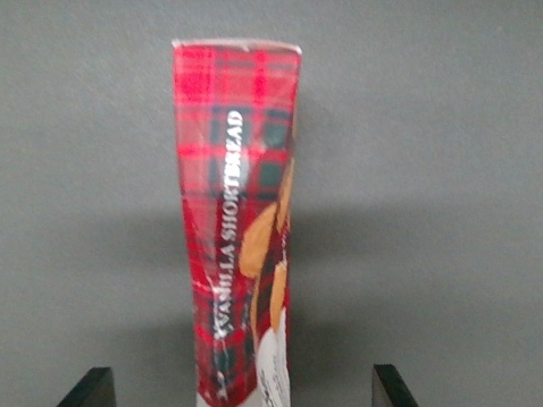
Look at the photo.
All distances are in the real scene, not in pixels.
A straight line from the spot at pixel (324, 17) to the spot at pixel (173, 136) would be 11 cm long.
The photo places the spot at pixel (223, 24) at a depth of 24 cm.
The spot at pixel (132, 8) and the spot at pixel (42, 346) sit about 20 cm from each other.
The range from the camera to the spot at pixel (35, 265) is 26 cm.
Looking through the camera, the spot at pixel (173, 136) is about 25 cm away.
